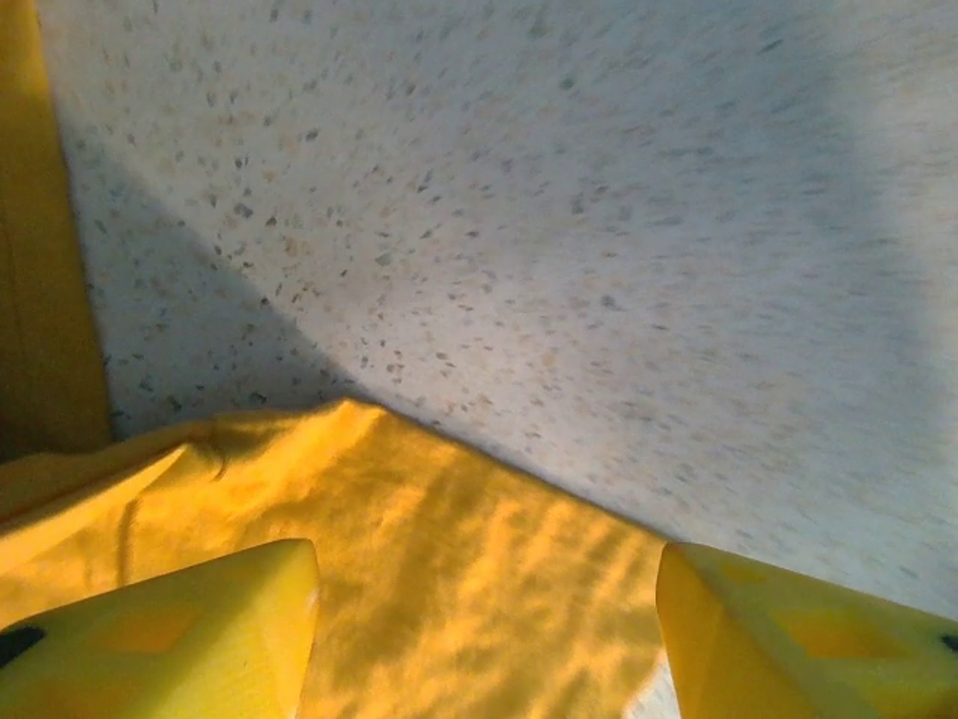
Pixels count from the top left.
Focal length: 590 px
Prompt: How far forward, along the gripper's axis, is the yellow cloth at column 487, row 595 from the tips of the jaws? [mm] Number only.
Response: 63

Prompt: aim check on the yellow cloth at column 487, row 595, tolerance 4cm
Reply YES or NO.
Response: NO

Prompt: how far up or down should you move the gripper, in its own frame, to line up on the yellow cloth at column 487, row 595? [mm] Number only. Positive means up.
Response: -79

